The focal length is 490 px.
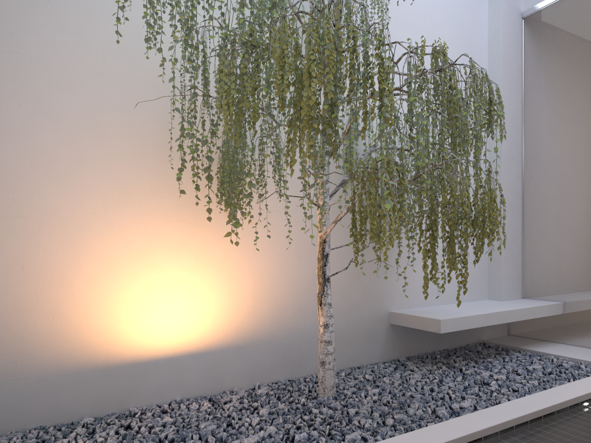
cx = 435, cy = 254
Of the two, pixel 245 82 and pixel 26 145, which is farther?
pixel 26 145

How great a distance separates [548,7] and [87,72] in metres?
3.74

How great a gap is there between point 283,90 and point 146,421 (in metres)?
2.02

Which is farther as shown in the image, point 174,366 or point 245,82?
point 174,366

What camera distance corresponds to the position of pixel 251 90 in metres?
2.24

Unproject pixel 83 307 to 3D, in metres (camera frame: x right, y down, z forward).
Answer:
(-2.00, 0.30, 2.79)

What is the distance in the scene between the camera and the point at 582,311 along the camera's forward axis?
14.1ft

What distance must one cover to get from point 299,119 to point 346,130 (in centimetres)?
81

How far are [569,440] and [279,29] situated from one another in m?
2.36

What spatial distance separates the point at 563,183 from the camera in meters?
4.44

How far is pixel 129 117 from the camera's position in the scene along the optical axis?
292 centimetres

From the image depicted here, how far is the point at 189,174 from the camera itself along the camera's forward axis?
3126mm

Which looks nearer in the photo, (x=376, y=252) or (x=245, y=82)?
(x=245, y=82)

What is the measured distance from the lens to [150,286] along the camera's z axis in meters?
3.00

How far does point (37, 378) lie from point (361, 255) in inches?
77.9

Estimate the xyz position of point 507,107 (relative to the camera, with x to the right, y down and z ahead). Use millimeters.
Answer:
(701, -1421, 4680)

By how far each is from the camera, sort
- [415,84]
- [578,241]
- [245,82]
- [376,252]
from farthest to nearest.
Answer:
[578,241]
[376,252]
[415,84]
[245,82]

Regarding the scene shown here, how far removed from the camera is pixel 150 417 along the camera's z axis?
2.78 m

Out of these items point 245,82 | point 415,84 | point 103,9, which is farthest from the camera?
point 103,9

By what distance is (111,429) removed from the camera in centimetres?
258

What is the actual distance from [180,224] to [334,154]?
1443mm

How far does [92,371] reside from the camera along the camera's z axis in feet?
9.25

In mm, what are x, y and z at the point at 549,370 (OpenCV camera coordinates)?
(902, 876, 3655)
